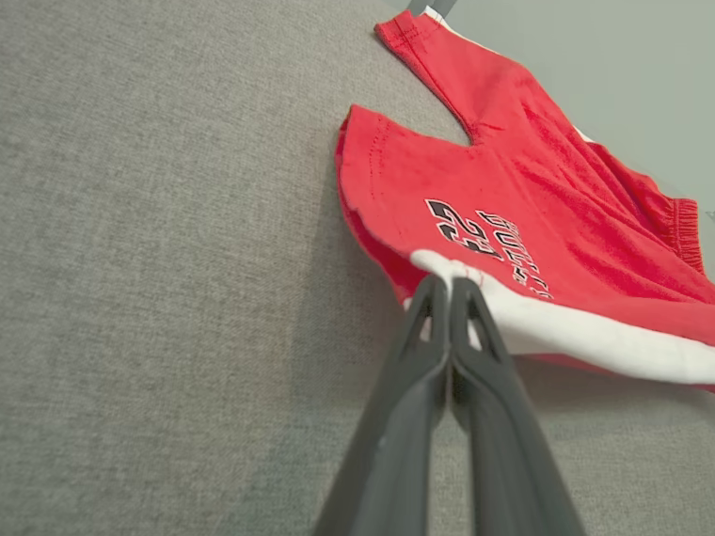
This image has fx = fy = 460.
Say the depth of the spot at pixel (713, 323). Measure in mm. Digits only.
199
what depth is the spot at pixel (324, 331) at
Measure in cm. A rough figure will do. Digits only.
15
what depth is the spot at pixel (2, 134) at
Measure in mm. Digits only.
140
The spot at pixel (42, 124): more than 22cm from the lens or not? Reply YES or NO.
NO.
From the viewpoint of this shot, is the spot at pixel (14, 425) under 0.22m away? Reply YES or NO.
YES.
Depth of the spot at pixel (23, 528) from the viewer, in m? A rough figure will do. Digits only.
0.10
